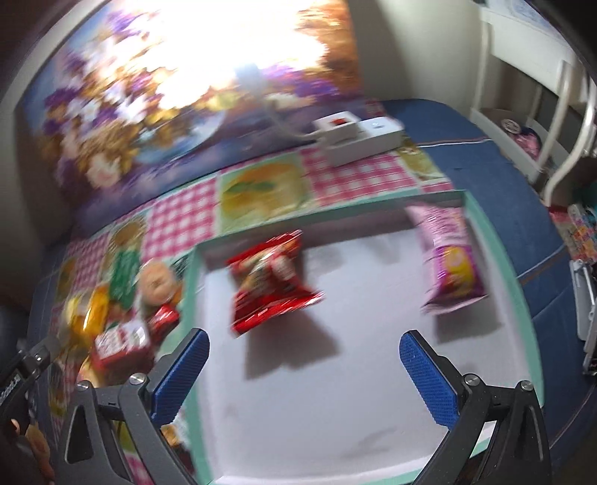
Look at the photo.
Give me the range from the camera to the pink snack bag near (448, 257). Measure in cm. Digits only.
15.4
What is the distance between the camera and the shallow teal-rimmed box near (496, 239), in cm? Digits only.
15.8
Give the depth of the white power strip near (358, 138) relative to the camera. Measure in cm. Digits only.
25.2
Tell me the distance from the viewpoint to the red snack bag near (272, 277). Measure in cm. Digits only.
16.4
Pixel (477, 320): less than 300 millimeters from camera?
Yes.
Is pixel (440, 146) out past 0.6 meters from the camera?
No.
